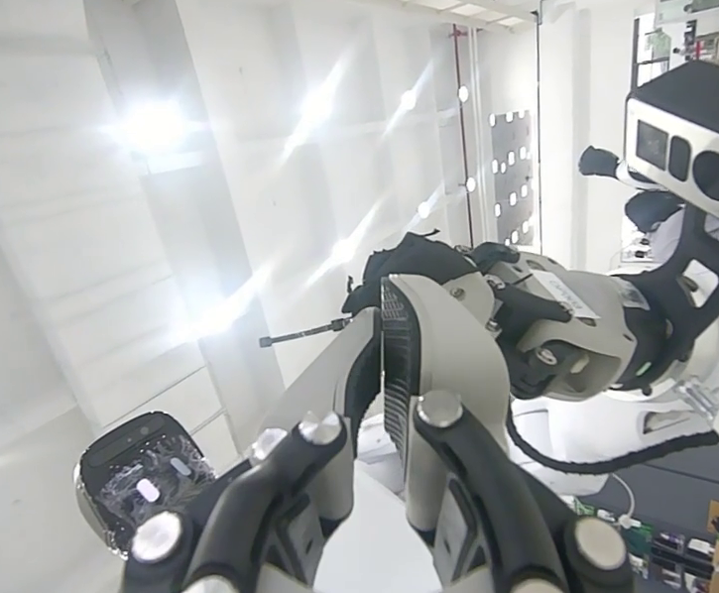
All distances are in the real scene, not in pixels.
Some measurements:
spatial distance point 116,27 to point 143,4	1.5ft
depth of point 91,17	14.6ft
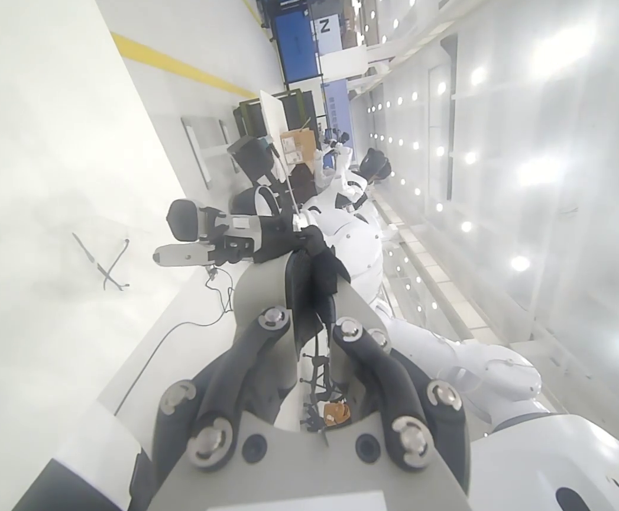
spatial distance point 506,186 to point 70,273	18.9ft
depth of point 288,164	7.2ft
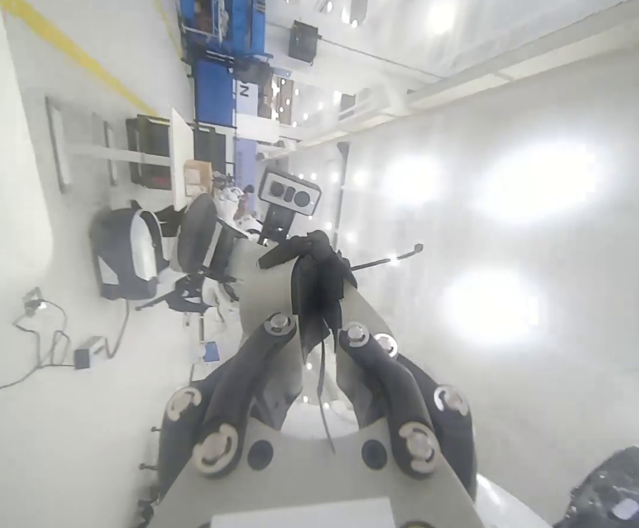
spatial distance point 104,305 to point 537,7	19.9ft
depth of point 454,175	15.2ft
